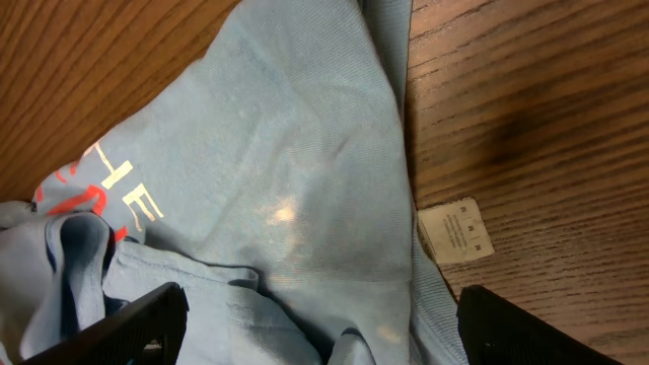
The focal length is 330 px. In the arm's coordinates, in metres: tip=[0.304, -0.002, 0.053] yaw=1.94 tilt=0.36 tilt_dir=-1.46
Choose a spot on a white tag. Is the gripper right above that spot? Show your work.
White tag: at (453, 234)
Where the gripper would land: (366, 220)
Offset right in the image ≈ 0.036 m
Offset up in the image ≈ -0.003 m
Image right, in the arm's axes = (cos(yaw), sin(yaw)) = (cos(1.94), sin(1.94)) = (-0.361, 0.933)
Image up, in the arm's axes = (-sin(yaw), cos(yaw)) = (-0.933, -0.361)
Move = offset right × image right + offset up × image up = 0.036 × (-0.361, 0.933) + (-0.003) × (-0.933, -0.361) = (-0.010, 0.035) m
Goal = tip + move = (0.304, -0.002) + (-0.010, 0.035) = (0.294, 0.033) m
Distance to move = √((-0.010)² + 0.035²) = 0.036 m
Lined up (within 0.02 m)? 0.036 ≥ 0.02, so no
